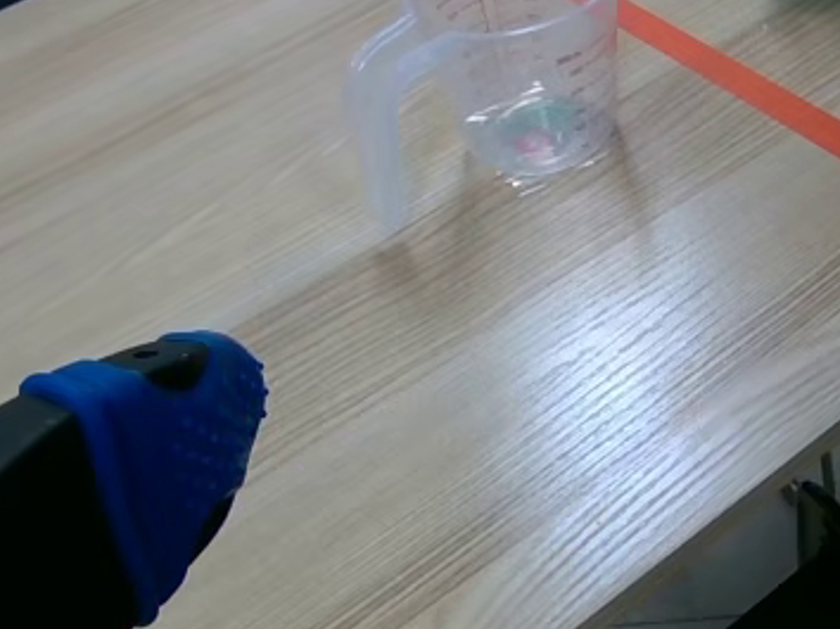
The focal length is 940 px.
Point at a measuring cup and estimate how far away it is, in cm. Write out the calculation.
Location: (516, 51)
Opposite edges: (350, 110), (616, 16)
Size in pixels = sqrt((616 - 350)^2 + (110 - 16)^2) = 282 px
Physical size ≈ 11.6 cm
Distance = focal length * physical size / size in pixels = 940 * 11.6 / 282 = 38.7 cm
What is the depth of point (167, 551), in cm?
9.2
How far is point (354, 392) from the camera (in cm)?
36.8
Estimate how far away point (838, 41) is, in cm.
46.7
